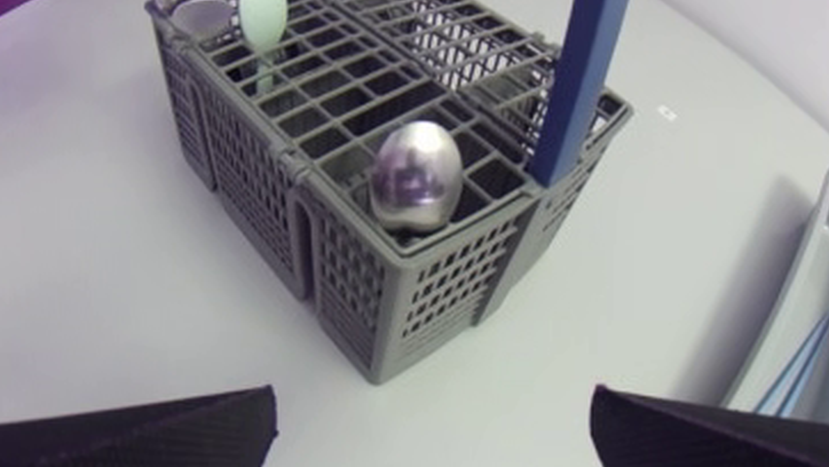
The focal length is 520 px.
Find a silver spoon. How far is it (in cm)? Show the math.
Position in the image: (417, 172)
Opposite edges: (416, 122), (416, 232)
Size in the image = 232 − 122 = 110 px
Real size ≈ 3.4 cm
Depth = focal length × real size / size in the image = 520 × 3.4 / 110 = 16.1 cm
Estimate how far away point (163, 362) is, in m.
0.242
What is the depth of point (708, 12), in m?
0.584
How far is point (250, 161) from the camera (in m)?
0.217
